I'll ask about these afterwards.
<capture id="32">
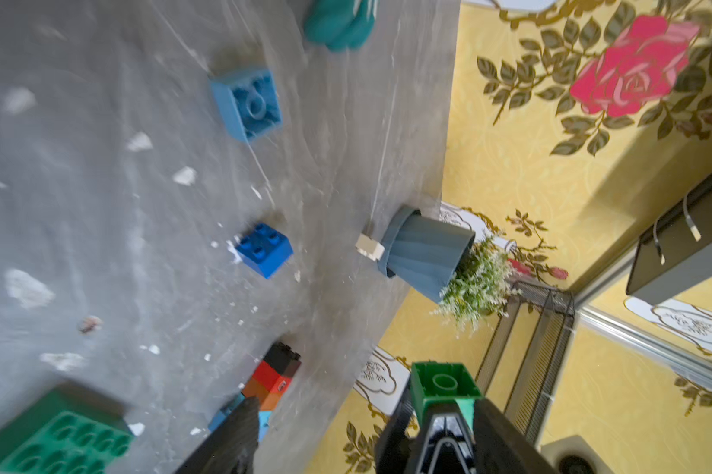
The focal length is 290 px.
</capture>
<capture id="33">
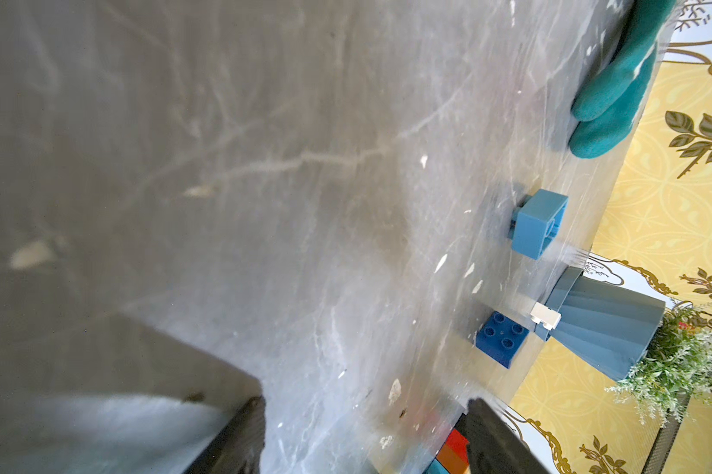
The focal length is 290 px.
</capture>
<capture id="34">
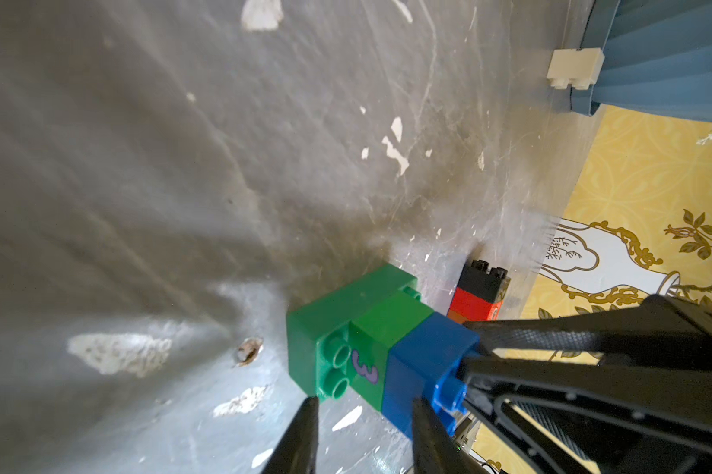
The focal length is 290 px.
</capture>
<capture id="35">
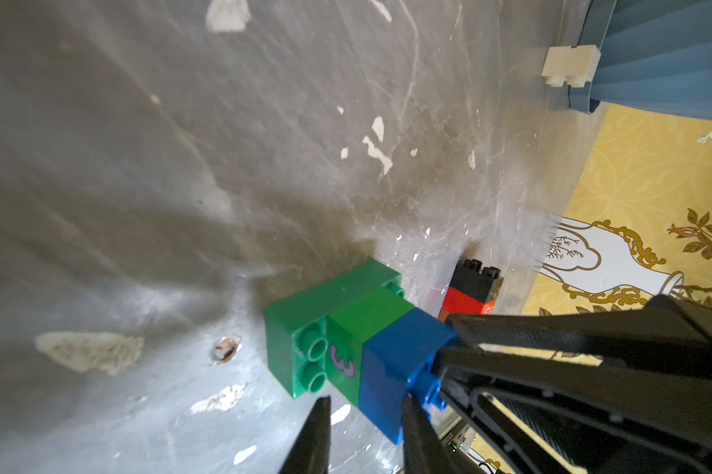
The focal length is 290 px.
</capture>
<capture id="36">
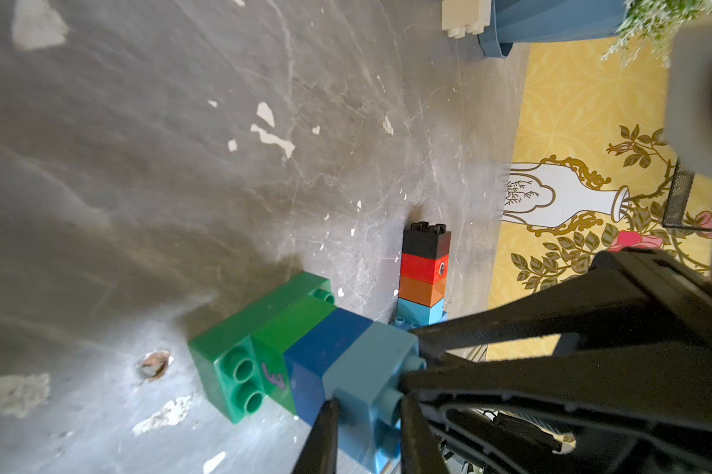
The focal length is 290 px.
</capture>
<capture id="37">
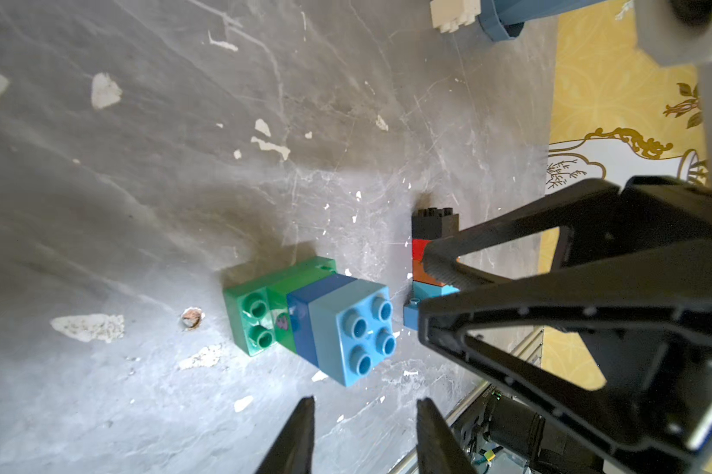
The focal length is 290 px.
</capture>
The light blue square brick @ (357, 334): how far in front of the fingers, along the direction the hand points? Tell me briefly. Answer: 3 cm in the pointing direction.
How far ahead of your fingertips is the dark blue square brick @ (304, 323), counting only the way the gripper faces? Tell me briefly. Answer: Approximately 4 cm.
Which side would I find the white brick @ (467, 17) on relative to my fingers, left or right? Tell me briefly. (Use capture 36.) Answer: Right, no doubt.
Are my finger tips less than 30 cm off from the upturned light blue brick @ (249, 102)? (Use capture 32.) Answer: yes
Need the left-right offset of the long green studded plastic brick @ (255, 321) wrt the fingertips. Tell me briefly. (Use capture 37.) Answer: 5 cm left or so.
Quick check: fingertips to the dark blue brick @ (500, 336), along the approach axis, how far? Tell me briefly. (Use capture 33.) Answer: I'd say 13 cm.
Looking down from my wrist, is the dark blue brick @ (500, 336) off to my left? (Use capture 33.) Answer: no
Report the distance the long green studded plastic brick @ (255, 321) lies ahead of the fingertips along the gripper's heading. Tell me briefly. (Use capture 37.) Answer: Approximately 5 cm.
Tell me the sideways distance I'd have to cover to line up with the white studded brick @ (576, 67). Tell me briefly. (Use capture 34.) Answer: That's 17 cm right.
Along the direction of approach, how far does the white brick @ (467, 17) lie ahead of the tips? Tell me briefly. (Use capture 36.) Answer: 23 cm ahead.
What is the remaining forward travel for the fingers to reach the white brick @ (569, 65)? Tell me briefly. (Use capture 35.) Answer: Roughly 20 cm ahead of the tips.
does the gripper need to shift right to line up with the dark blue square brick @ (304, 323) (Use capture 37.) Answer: no
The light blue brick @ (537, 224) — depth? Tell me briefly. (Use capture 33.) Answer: It's about 19 cm away.
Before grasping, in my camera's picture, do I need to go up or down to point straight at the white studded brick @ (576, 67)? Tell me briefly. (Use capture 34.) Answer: Looks like up.
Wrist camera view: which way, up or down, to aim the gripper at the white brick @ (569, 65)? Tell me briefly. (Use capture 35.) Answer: Up, in the image.
